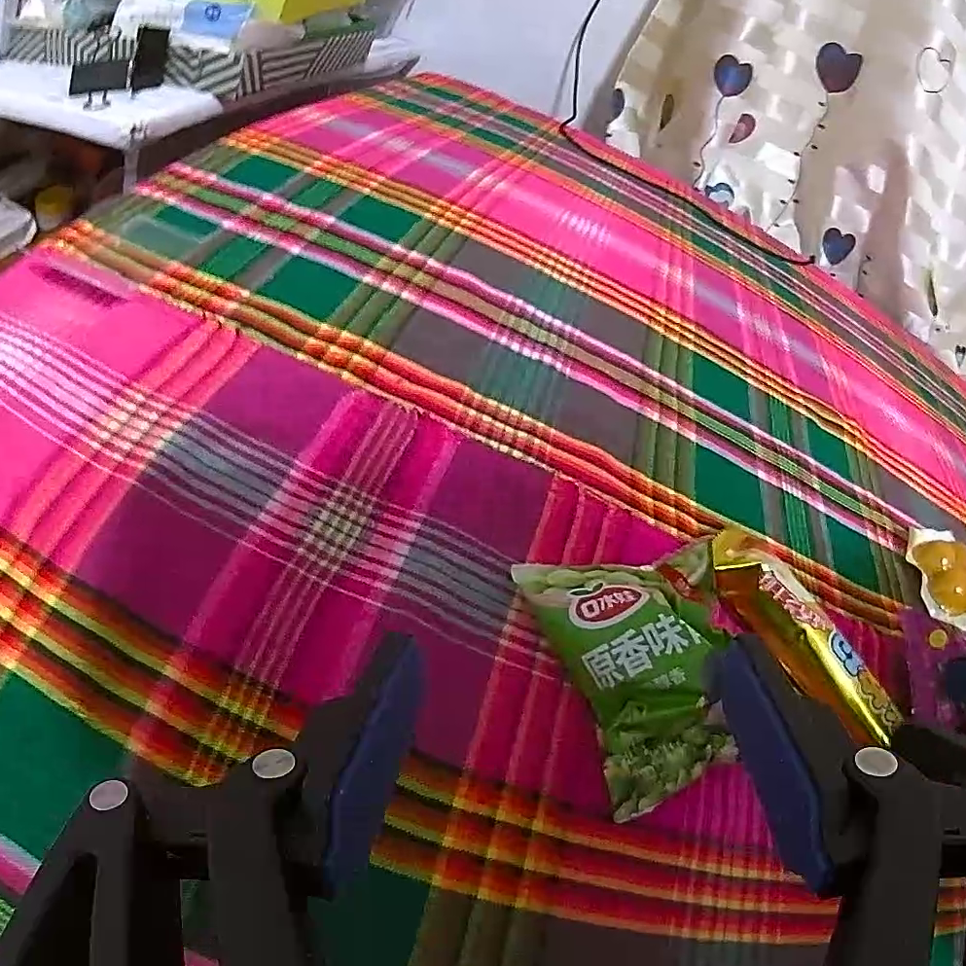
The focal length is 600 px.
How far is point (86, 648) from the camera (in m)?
0.105
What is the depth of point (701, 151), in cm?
55.6
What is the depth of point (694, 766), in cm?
15.0
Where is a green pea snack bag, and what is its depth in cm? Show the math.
Location: (633, 639)
Endpoints: (579, 690), (717, 631)
Span in the image = sqrt((717 - 579)^2 + (690 - 631)^2) = 150 px
True span ≈ 4.2 cm
Distance from the camera = focal length * true span / span in the image = 600 * 4.2 / 150 = 16.8 cm
